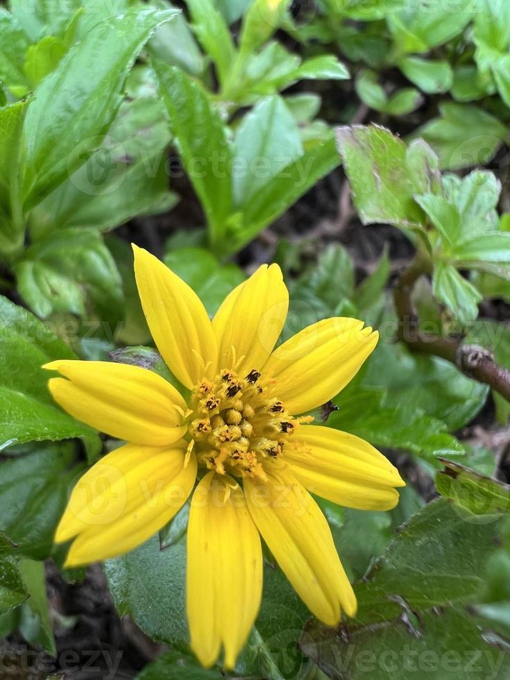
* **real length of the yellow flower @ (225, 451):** 0.030 meters
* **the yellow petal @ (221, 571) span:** 0.013 meters
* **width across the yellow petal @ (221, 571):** 0.005 meters
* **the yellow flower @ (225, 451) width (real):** 0.021 meters
